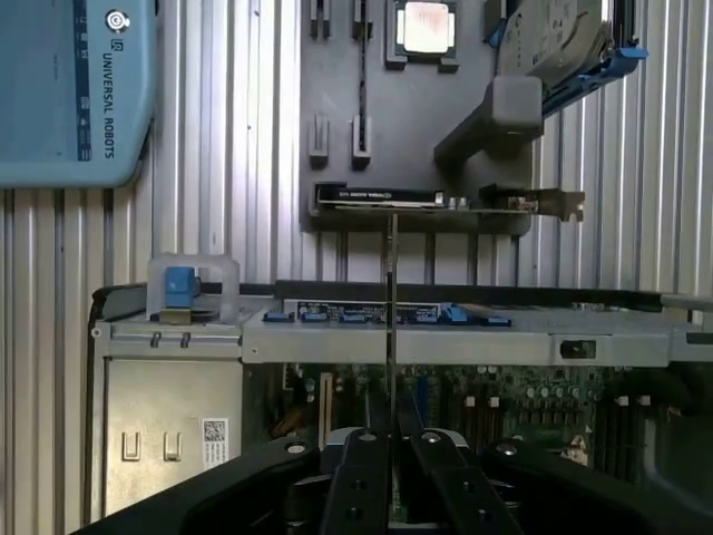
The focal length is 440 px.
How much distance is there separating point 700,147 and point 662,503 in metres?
0.465

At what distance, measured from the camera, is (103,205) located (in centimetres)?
37.2

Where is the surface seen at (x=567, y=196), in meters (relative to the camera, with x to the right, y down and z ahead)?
(0.133, -0.047, 0.273)

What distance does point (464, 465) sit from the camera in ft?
0.306

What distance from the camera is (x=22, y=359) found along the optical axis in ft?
1.211

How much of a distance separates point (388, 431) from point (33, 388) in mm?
384

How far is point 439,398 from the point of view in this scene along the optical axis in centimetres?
37.4

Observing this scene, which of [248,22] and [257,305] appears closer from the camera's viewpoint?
[257,305]

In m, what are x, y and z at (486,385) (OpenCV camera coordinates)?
(0.113, 0.098, 0.379)

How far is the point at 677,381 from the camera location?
356 millimetres

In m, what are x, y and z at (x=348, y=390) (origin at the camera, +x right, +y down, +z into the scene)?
(-0.006, 0.099, 0.369)

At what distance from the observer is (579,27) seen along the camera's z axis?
26.6cm

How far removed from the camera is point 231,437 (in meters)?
0.219

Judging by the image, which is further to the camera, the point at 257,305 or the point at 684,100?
the point at 684,100

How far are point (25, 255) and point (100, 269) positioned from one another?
0.209 feet

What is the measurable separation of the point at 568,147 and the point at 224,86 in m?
0.317

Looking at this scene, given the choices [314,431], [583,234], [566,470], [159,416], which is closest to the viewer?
[566,470]

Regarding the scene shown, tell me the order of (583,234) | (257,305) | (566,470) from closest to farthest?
(566,470), (257,305), (583,234)

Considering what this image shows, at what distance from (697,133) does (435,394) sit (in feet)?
1.166

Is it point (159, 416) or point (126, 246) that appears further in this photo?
point (126, 246)

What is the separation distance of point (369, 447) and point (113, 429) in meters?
0.167

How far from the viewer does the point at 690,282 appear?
1.367 ft

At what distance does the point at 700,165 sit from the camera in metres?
0.417
